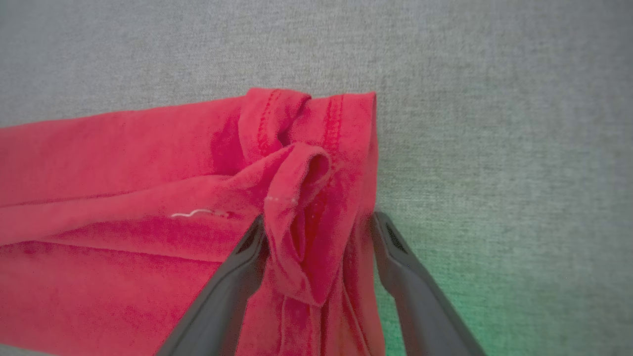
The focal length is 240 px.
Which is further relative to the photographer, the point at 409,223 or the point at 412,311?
the point at 409,223

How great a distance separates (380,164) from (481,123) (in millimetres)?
44

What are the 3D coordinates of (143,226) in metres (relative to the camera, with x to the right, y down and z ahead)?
(-0.081, 0.023, 0.113)

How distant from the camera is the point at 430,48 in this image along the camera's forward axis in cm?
11.1

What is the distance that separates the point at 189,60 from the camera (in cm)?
14.1

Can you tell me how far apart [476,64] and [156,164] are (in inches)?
6.07

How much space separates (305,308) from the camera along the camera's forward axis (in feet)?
0.304

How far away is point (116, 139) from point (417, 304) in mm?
159

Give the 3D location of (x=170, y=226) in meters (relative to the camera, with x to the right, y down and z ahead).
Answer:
(-0.066, 0.023, 0.110)

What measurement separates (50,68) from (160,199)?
0.589 feet

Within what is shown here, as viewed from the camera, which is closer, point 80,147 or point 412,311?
point 412,311

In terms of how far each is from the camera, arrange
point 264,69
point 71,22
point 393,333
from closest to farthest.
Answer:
point 393,333
point 264,69
point 71,22

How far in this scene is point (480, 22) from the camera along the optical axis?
110mm

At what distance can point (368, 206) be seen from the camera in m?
0.098

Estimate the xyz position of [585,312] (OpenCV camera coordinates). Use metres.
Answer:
(0.092, 0.046, 0.077)

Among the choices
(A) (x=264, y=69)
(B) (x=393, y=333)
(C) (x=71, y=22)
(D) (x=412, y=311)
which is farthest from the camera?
(C) (x=71, y=22)

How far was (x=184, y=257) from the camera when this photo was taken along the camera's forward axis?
0.109 metres

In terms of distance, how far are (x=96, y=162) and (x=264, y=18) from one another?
12.2 centimetres

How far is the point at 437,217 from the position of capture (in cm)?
9.5

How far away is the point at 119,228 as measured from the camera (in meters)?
0.116

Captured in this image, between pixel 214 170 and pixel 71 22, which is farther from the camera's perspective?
pixel 71 22

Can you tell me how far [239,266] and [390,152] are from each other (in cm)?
7.3

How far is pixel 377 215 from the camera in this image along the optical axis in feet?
0.314
